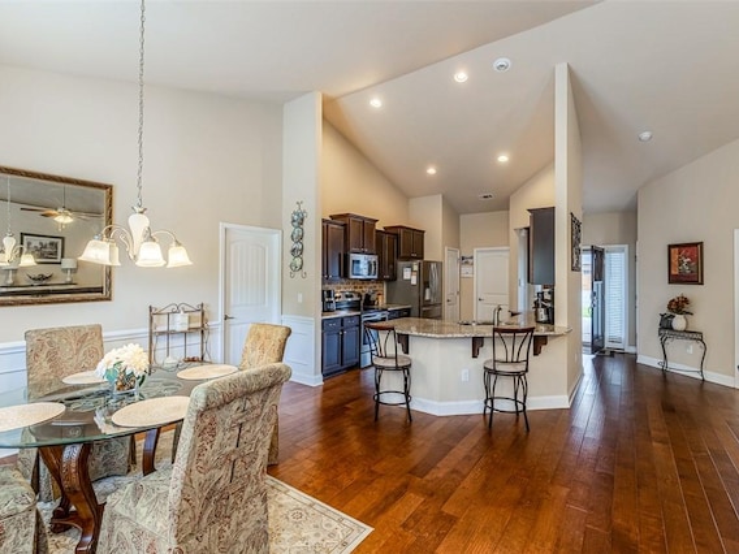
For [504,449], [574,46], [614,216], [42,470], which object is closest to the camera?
[42,470]

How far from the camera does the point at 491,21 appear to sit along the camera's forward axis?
11.6 ft

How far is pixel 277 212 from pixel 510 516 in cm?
442

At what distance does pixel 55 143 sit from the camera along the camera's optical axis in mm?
3422

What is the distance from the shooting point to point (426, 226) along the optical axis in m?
7.76

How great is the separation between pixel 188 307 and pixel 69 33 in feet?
8.75

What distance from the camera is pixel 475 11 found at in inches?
132

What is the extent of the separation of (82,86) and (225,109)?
145 centimetres

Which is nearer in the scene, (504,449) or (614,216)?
(504,449)

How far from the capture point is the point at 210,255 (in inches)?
180

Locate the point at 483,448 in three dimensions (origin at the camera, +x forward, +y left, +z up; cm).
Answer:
(307, -97, -145)

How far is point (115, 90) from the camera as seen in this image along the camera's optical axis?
3.74 m

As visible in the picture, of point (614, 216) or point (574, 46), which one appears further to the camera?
point (614, 216)

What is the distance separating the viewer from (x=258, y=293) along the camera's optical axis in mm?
5116

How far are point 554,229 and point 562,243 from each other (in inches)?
8.7

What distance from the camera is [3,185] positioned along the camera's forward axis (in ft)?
10.3

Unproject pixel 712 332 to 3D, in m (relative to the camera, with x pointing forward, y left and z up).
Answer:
(4.97, -4.86, -0.78)

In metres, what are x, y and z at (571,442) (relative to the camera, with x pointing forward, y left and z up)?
(3.13, -1.77, -1.45)

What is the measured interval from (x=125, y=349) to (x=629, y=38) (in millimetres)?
4976

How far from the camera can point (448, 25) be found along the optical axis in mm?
3556

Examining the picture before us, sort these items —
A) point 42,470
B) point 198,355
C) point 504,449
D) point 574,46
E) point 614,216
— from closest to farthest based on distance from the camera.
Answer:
point 42,470 < point 504,449 < point 574,46 < point 198,355 < point 614,216

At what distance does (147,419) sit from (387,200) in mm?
6008

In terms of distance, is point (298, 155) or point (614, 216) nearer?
point (298, 155)
